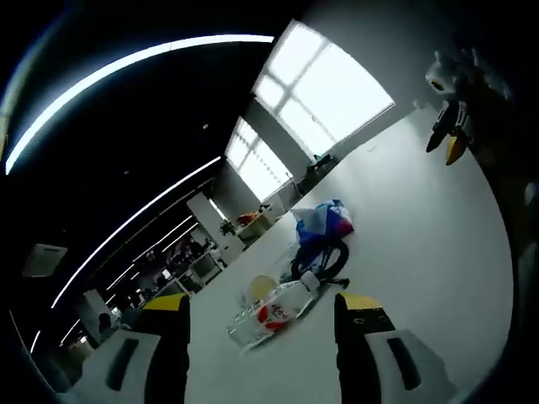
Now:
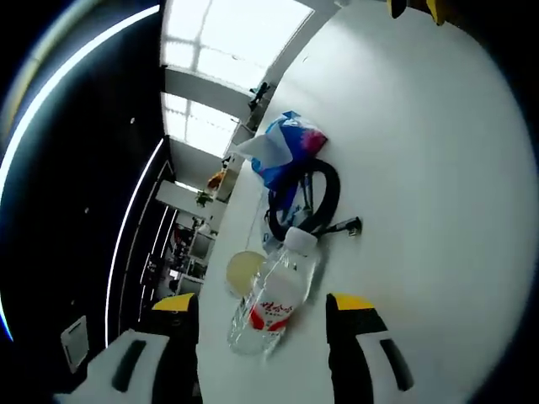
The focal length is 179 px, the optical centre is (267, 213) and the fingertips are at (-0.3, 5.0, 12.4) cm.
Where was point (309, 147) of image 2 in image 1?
[339, 230]
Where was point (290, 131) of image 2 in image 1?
[331, 215]
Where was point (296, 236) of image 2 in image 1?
[310, 276]
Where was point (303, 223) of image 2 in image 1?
[315, 273]
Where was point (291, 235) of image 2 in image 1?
[307, 274]
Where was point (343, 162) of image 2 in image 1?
[357, 249]
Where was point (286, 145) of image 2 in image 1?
[325, 222]
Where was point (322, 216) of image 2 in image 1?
[329, 274]
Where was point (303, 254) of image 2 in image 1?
[308, 289]
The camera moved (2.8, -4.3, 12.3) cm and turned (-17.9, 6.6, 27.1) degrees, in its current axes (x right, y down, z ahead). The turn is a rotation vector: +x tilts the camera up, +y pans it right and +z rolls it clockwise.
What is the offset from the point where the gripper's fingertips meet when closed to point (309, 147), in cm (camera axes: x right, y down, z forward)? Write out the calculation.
Match in image 1: (339, 230)
Lens distortion: small
Corrected for the turn = (339, 230) rotated by (17.9, -6.6, -27.1) degrees = (306, 145)
Parallax in x = 306 - 309 = -3 px, too small to triangulate
Estimated depth: about 26.8 cm
Right of the camera: about 6.7 cm
Down from the camera: about -10.6 cm
From the fingertips = (right, down, depth) - fingertips = (6.7, -10.6, 26.8) - (-0.3, 5.0, 12.4) = (7.0, -15.6, 14.4) cm
Between the fingers? no
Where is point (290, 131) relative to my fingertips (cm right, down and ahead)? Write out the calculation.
Match in image 1: (331, 215)
Lens distortion: small
Corrected for the turn = (331, 215) rotated by (17.9, -6.6, -27.1) degrees = (293, 134)
Parallax in x = 293 - 290 = 3 px, too small to triangulate
Estimated depth: about 26.5 cm
Right of the camera: about 3.6 cm
Down from the camera: about -13.2 cm
From the fingertips = (right, down, depth) - fingertips = (3.6, -13.2, 26.5) - (-0.3, 5.0, 12.4) = (3.9, -18.2, 14.1) cm
Between the fingers? no
